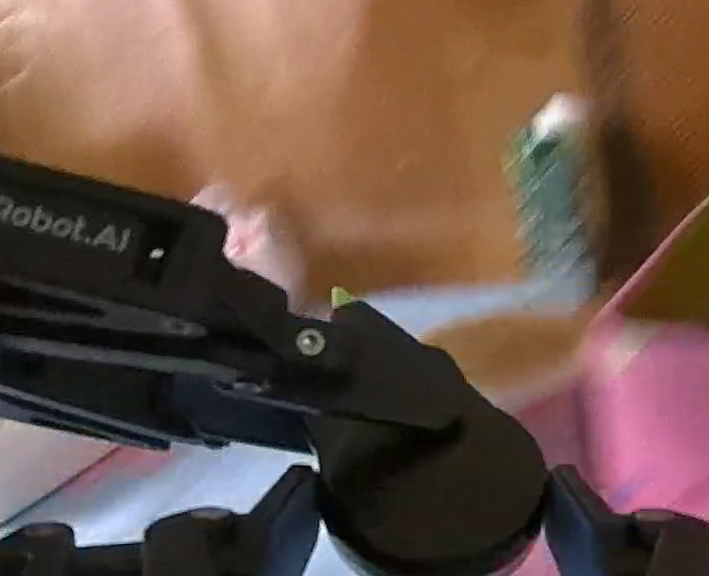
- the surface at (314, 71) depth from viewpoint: 617 millimetres
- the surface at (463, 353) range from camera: 277 millimetres
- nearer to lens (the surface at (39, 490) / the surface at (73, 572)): The surface at (73, 572)
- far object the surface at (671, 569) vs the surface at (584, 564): The surface at (584, 564)
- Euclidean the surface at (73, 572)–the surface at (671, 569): 71 millimetres
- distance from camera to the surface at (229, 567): 94 millimetres
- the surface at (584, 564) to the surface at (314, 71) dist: 568 millimetres
